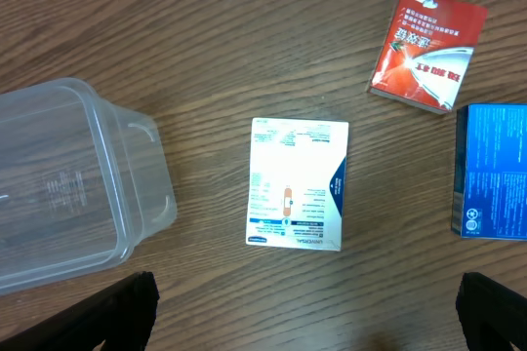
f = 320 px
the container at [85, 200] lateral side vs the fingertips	left
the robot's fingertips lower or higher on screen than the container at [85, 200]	lower
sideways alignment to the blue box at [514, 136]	172 mm right
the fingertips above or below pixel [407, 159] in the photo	below
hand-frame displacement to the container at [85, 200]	222 mm left; 86 mm down; 206 mm forward
